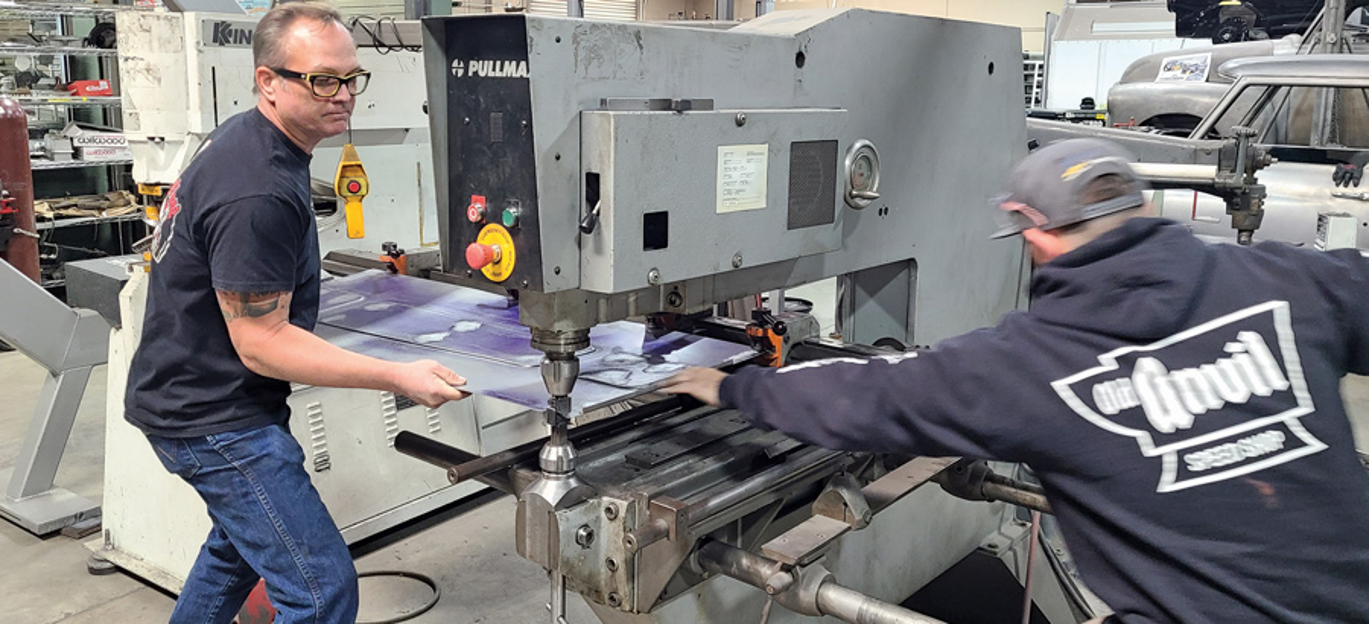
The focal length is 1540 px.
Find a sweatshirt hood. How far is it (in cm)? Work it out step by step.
Position in the image: (1124, 282)
Edge pixels: (1032, 302), (1207, 262)
Size in the image = sqrt((1207 - 1032)**2 + (302 - 262)**2) = 180 px
True size ~ 25.6 cm
Distance from the camera = focal length * true size / size in the image = 1540 * 25.6 / 180 = 219.0 cm
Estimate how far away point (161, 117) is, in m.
3.94
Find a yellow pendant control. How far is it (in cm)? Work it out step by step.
Position in the image: (352, 191)
Edge pixels: (347, 143), (356, 238)
Size in the image = sqrt((356 - 347)**2 + (238 - 143)**2) = 95 px
True size ~ 21.4 cm
Distance from the camera = focal length * true size / size in the image = 1540 * 21.4 / 95 = 346.9 cm
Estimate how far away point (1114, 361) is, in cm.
216.7
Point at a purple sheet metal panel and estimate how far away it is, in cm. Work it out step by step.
Position in the image: (499, 341)
Edge pixels: (320, 308), (746, 356)
Size in the image = sqrt((746 - 320)**2 + (356 - 308)**2) = 429 px
True size ~ 81.1 cm
Distance from the camera = focal length * true size / size in the image = 1540 * 81.1 / 429 = 291.1 cm
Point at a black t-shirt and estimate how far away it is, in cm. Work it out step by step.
Position in the image: (231, 254)
Edge pixels: (180, 434), (265, 117)
Size in the image = sqrt((265 - 180)**2 + (434 - 117)**2) = 328 px
True size ~ 58.6 cm
Distance from the camera = focal length * true size / size in the image = 1540 * 58.6 / 328 = 275.1 cm
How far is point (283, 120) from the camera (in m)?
2.77
